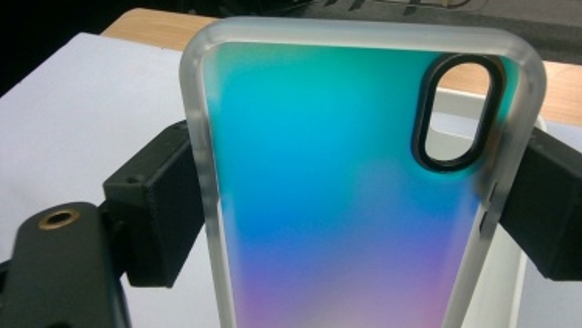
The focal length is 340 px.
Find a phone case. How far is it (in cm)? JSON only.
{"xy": [357, 181], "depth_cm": 8.6}
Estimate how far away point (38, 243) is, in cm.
6.1
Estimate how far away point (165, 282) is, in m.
0.077
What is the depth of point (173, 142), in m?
0.085
